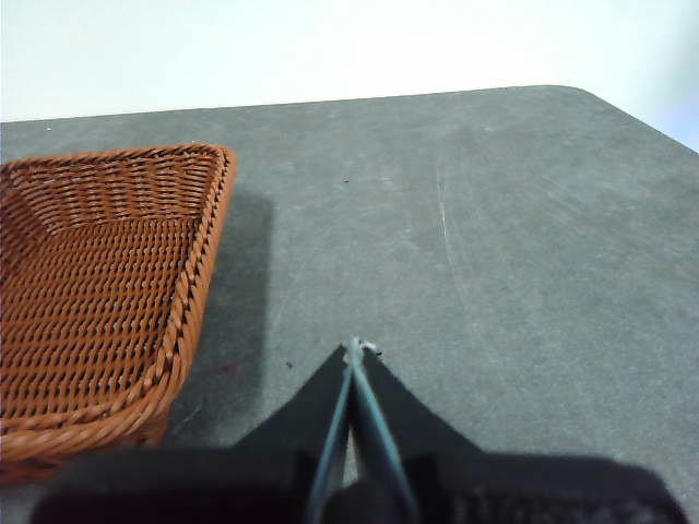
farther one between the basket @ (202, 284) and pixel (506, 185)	pixel (506, 185)
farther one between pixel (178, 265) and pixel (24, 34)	pixel (24, 34)
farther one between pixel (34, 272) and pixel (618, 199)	pixel (618, 199)
